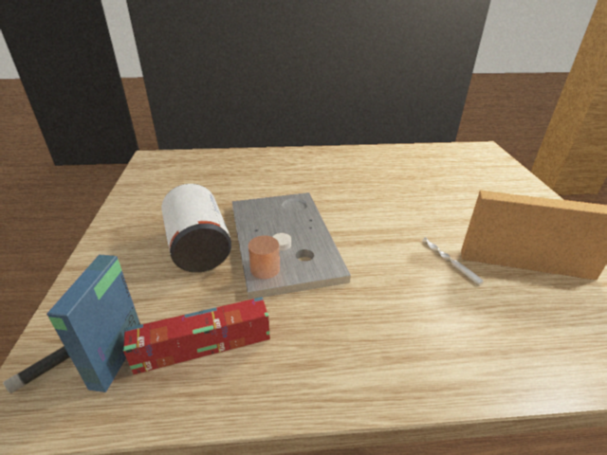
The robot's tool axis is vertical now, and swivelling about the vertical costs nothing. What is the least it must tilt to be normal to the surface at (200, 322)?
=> ~0°.
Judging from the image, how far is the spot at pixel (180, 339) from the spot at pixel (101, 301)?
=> ~7.9 cm.
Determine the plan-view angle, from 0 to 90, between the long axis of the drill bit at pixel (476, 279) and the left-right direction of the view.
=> ~61°.
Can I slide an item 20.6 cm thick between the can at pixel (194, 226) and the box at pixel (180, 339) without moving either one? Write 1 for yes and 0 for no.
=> 0
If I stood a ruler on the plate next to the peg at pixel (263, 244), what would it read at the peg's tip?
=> ~3.8 cm.
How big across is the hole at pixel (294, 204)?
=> ~3.9 cm.
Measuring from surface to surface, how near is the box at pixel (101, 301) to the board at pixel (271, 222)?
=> ~11.8 cm.
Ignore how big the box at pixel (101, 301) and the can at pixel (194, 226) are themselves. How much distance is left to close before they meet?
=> ~8.1 cm.
